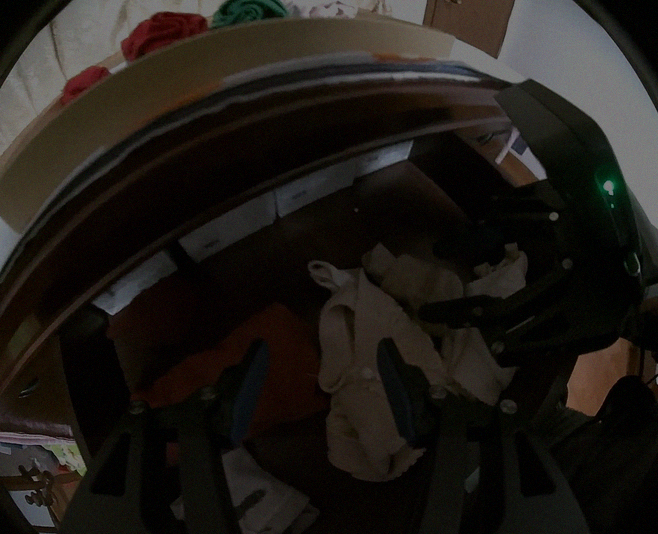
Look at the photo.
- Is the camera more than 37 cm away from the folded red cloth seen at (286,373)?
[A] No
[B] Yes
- A
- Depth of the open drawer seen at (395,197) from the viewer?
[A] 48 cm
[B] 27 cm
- B
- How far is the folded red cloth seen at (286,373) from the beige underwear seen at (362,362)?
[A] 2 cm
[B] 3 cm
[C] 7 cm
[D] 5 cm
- D
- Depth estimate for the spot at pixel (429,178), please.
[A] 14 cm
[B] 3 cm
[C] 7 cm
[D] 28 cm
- D
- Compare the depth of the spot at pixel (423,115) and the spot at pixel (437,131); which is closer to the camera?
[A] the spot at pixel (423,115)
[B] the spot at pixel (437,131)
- A
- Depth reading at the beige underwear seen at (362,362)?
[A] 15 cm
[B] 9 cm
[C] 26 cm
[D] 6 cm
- A
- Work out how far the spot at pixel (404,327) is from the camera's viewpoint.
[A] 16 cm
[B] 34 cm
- A
